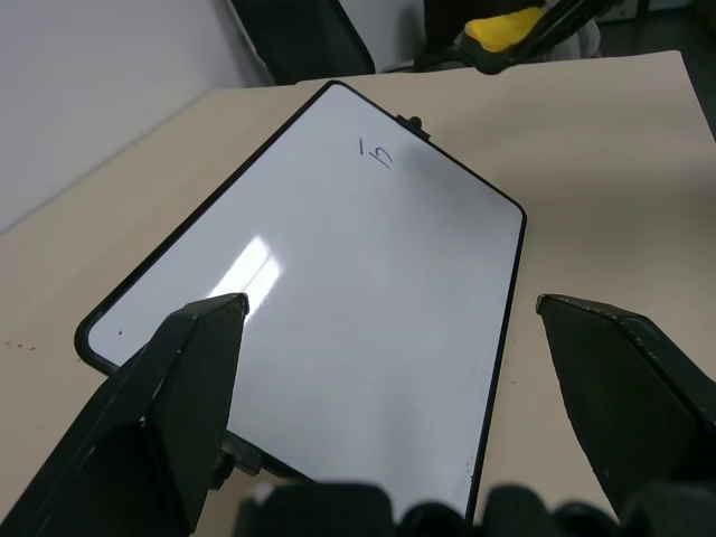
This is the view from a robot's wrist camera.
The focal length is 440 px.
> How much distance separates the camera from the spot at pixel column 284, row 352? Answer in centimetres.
Depth: 21.4 cm.
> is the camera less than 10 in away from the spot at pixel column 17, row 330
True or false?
False
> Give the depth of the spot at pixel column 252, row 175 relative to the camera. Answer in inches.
Approximately 10.5 in.
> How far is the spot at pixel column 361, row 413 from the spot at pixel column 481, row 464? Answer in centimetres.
Around 7.2 cm.
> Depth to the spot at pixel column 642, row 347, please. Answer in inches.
Somewhere near 2.7 in.
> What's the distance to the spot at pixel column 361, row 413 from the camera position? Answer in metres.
About 0.215 m from the camera.
